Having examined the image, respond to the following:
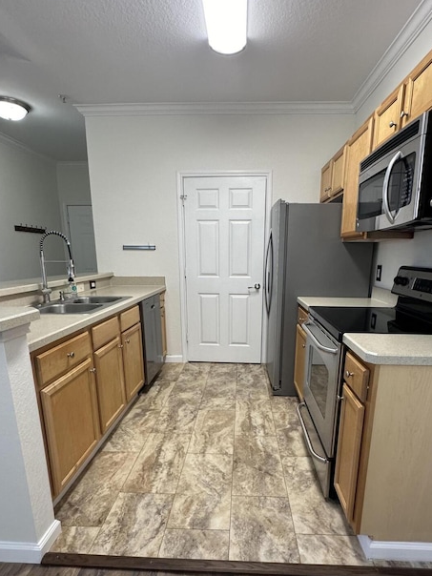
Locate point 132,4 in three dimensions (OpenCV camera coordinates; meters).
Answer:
(-0.48, -1.62, 2.12)

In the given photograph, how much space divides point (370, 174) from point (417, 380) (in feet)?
4.17

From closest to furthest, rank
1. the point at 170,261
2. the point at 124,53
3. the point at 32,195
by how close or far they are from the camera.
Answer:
1. the point at 124,53
2. the point at 170,261
3. the point at 32,195

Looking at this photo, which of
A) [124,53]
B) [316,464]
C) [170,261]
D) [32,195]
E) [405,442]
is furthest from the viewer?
[32,195]

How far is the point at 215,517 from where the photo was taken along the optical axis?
142 centimetres

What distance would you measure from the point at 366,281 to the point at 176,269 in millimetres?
1981

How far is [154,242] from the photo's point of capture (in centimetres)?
362

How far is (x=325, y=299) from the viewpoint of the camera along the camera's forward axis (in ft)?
8.27

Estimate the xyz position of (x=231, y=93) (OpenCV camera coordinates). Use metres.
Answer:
(0.16, -1.73, 3.15)

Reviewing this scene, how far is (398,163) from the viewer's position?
5.03 feet

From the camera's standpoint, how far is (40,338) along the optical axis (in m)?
1.39

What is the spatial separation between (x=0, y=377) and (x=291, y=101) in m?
3.35

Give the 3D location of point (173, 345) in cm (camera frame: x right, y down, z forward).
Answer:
(-50, 72, 373)

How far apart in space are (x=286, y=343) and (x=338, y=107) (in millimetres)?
2387

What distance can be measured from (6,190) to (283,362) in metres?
4.42

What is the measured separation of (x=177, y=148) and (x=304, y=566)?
3.57 metres

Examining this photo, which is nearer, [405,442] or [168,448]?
[405,442]

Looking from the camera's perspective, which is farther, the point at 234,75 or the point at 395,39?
the point at 234,75

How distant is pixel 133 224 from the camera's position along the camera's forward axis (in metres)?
3.62

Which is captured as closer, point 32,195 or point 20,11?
point 20,11

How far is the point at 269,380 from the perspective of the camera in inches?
120

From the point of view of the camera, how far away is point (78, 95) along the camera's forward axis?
330 centimetres

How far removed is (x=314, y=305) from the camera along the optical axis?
221cm
